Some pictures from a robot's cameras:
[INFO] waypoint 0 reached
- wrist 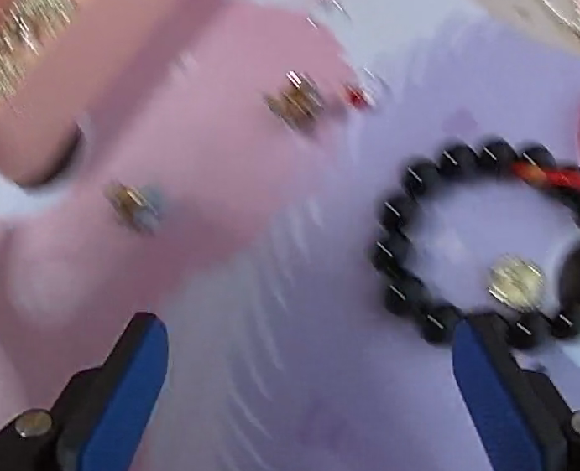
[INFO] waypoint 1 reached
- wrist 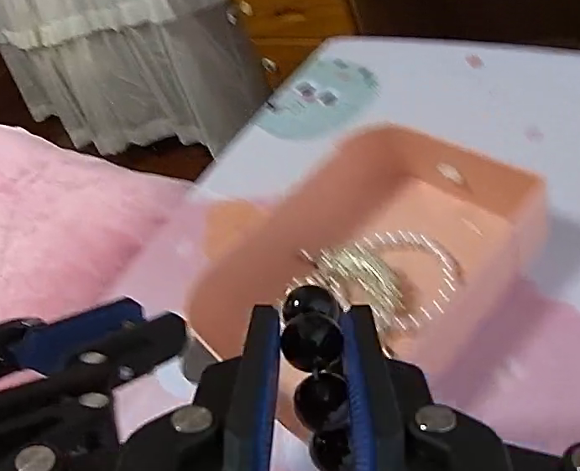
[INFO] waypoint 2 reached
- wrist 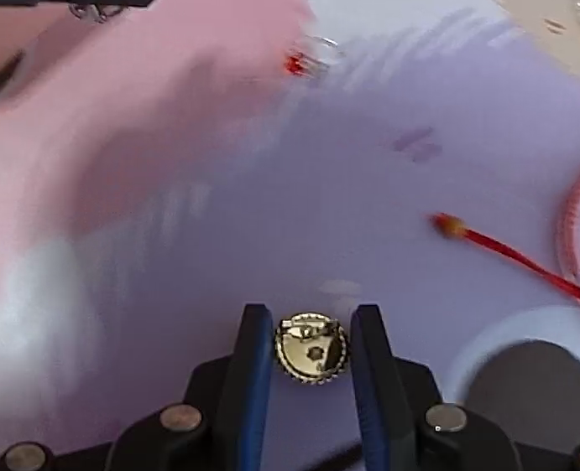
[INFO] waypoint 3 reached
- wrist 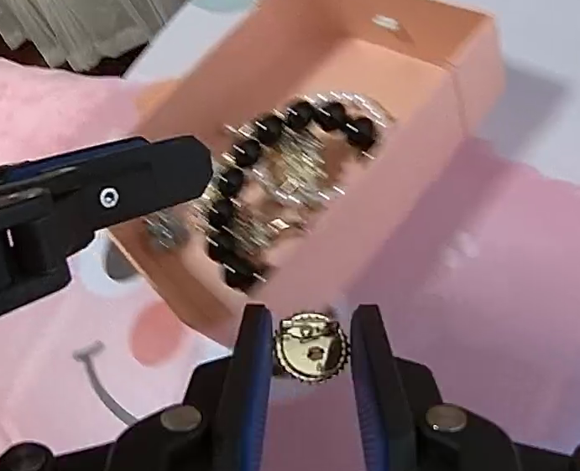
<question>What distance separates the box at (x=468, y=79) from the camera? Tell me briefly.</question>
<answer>I'd say 7.8 inches.</answer>
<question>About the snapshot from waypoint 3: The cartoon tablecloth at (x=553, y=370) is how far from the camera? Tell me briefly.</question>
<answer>Looks like 6.4 inches.</answer>
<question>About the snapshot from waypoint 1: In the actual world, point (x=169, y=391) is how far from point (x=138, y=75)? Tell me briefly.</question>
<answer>Just about 54.7 inches.</answer>
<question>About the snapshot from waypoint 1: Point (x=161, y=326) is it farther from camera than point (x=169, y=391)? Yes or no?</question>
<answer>no</answer>
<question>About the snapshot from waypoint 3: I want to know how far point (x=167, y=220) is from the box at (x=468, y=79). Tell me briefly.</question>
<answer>Approximately 6.3 inches.</answer>
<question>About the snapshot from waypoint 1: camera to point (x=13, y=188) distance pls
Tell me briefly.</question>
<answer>Approximately 33.4 inches.</answer>
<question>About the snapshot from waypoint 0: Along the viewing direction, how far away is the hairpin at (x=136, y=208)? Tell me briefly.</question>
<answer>Around 7.6 inches.</answer>
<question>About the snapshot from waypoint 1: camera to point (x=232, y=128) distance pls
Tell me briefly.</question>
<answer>Depth: 55.5 inches.</answer>
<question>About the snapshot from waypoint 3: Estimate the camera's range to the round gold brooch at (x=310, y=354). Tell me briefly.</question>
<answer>Roughly 5.0 inches.</answer>
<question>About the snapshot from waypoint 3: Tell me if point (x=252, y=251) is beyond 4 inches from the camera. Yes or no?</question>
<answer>yes</answer>
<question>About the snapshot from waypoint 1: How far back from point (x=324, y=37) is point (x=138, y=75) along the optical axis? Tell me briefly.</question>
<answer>Close to 16.6 inches.</answer>
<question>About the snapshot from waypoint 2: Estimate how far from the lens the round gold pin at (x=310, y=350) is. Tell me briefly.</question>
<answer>Close to 5.0 inches.</answer>
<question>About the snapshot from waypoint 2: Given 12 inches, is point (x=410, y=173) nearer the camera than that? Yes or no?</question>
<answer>yes</answer>
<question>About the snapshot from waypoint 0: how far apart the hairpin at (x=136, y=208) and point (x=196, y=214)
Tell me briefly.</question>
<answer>I'd say 0.9 inches.</answer>
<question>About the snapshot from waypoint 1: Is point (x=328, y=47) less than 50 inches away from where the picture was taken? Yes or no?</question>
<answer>yes</answer>
